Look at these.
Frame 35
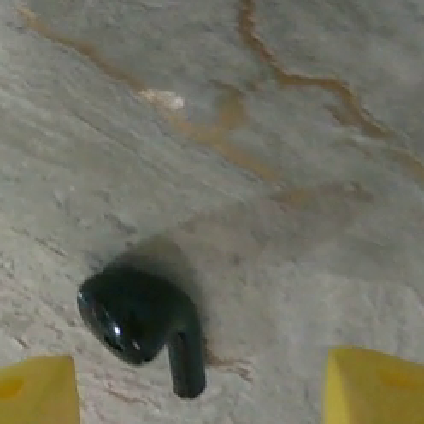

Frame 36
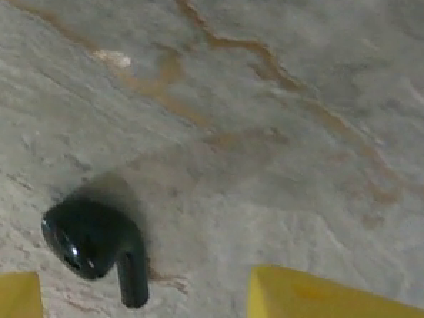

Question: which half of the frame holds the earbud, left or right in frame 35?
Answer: left

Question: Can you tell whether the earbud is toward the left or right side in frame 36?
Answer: left

